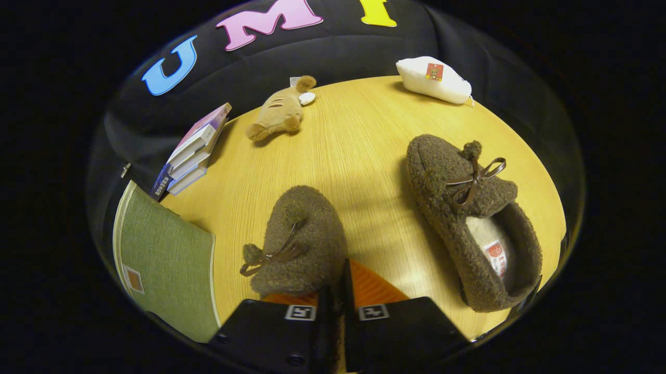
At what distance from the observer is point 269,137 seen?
34.2 cm

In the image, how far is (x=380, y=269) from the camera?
145 mm

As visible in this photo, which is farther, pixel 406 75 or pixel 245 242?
pixel 406 75

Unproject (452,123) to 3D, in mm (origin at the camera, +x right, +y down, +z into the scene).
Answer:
(219, -154, 246)

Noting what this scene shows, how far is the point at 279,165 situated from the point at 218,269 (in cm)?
21.9

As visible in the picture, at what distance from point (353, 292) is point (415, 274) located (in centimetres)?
7.9

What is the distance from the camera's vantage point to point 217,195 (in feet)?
0.90

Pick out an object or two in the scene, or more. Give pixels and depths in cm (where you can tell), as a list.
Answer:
- white plush pouch (434,78)
- round wooden table (358,135): 27.3 cm
- green fabric storage box (166,259)
- tan plush animal (278,114): 28.9 cm

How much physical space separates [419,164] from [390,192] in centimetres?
5.5

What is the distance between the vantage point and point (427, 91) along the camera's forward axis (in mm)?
276

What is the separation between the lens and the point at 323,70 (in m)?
0.46

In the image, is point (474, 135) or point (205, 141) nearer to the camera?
point (474, 135)

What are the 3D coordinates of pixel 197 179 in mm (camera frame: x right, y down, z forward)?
(-371, -42, 339)

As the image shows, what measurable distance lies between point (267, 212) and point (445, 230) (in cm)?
21.2

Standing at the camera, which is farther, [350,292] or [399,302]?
[350,292]

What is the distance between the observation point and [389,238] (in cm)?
16.1

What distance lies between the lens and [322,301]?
79 mm

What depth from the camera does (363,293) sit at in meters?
0.09
